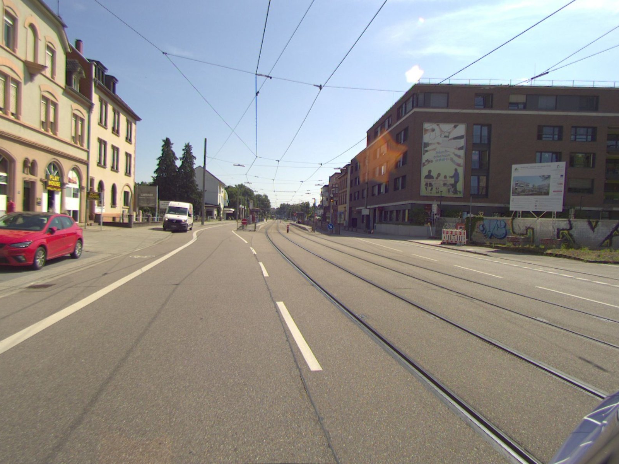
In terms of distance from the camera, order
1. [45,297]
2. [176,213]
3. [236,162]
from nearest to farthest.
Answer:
[45,297] < [176,213] < [236,162]

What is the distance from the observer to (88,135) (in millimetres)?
29108

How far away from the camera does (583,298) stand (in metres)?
8.46

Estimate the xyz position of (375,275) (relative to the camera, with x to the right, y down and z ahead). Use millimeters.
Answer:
(1748, 1109, 10374)

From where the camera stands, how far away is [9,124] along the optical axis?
64.0ft

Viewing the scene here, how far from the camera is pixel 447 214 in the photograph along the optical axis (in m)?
44.5

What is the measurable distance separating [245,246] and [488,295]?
11926mm

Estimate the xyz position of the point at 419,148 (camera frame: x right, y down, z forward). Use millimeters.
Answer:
(12864, -9458, 45839)

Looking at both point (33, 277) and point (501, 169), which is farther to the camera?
point (501, 169)

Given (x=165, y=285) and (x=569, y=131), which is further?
(x=569, y=131)

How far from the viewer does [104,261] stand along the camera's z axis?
38.4 feet

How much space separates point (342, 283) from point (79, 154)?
88.8 feet

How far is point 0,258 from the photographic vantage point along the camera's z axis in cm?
917

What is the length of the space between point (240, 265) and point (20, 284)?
538cm

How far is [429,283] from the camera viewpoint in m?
9.39

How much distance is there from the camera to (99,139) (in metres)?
31.7

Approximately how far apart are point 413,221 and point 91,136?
3395 cm

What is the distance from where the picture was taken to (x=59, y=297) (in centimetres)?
658

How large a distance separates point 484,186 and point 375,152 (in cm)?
2193

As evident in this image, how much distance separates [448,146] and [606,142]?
17.6m

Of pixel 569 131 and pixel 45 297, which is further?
pixel 569 131

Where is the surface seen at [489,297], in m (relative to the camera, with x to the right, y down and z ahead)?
(3.64, 1.28, 8.01)

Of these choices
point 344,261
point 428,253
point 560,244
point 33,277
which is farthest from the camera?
point 560,244
